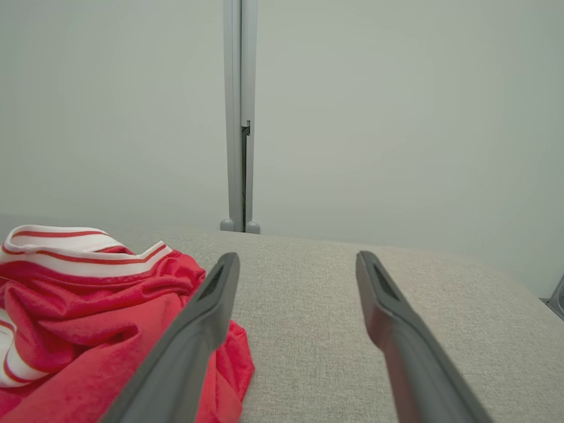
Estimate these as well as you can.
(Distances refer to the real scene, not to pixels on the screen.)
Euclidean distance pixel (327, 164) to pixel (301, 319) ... 21.1 in
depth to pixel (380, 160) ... 29.2 in
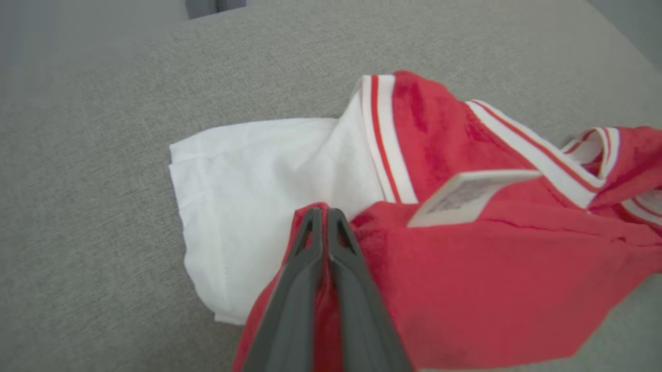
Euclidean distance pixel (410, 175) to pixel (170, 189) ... 5.2 in
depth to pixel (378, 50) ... 8.4 in
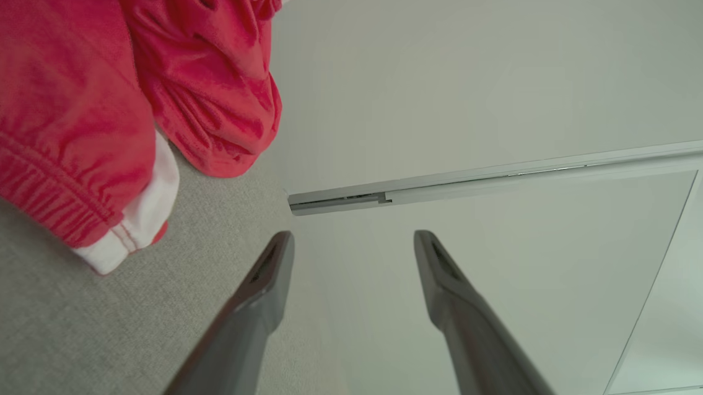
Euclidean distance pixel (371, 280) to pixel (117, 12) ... 34.4 in
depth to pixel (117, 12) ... 4.9 in
